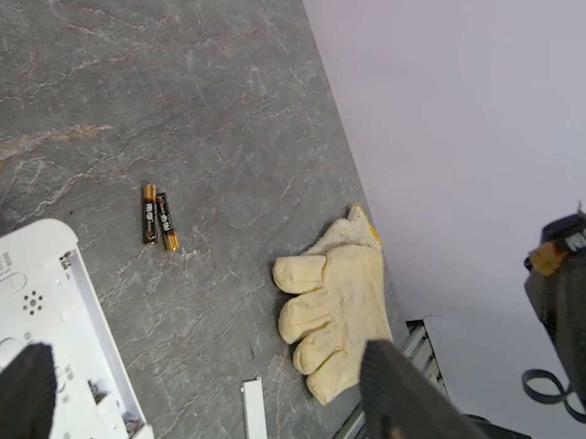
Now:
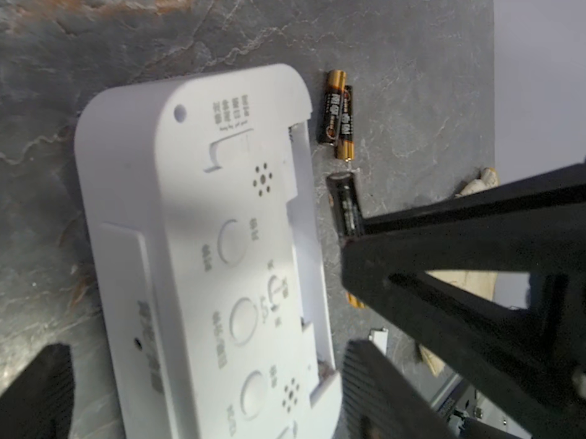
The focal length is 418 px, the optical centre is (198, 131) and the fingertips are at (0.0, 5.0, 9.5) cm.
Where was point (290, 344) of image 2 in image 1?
[83, 413]
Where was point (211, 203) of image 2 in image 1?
out of view
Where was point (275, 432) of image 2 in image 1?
out of view
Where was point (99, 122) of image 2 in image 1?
out of view
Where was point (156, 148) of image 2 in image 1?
out of view
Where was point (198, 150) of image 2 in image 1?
out of view
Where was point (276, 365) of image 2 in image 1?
[69, 432]
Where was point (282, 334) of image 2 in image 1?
[72, 407]
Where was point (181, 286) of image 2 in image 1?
out of view
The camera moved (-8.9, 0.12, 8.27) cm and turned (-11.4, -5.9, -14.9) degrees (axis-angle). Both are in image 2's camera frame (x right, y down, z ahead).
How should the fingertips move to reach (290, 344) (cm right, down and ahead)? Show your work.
In image 1: (83, 413)
Lens distortion: small
Without the rotation = (83, 413) rotated by (11.4, 5.9, 14.9) degrees = (87, 272)
Disparity in x = 87 - 290 = -203 px
Pixels from centre = 87 - 198 = -111 px
Depth = (focal length * move right - pixels from centre * move ahead) / disparity = (418 * (-8.9) - (-111) * 8.27) / (-203) = (-3720.2 - (-917.97)) / (-203) = -2802.23 / (-203) = 13.8 cm
Right of the camera: about 3.0 cm
Down from the camera: about 6.6 cm
Offset = (right, down, depth) - fingertips = (3.0, 6.6, 13.8) - (0.0, 5.0, 9.5) = (3.0, 1.6, 4.3) cm
Is that point where the fingertips would close? no
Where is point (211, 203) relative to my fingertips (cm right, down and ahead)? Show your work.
In image 1: out of view, so can't triangulate
Depth by eye: about 11.3 cm
Right of the camera: about 0.4 cm
Down from the camera: about 1.8 cm
Offset = (right, down, depth) - fingertips = (0.4, 1.8, 11.3) - (0.0, 5.0, 9.5) = (0.4, -3.2, 1.8) cm
Is that point where the fingertips would close? no
